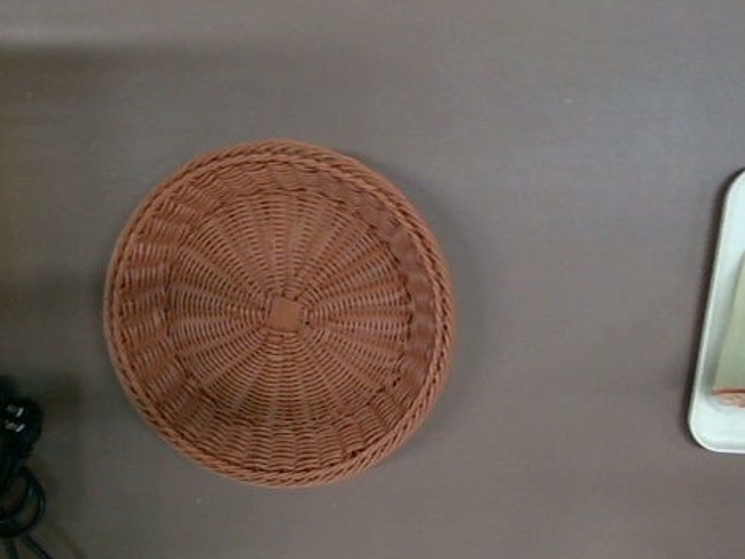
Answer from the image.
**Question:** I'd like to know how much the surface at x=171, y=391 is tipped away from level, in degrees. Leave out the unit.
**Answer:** 55

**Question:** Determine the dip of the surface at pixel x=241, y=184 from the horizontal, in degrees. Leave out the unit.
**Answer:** 56

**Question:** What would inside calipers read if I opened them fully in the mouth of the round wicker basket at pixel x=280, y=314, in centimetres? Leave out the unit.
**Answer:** 27.4

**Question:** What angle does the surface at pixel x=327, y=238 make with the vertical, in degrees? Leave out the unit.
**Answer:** 88

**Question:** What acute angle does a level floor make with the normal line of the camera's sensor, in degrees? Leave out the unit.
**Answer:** 82

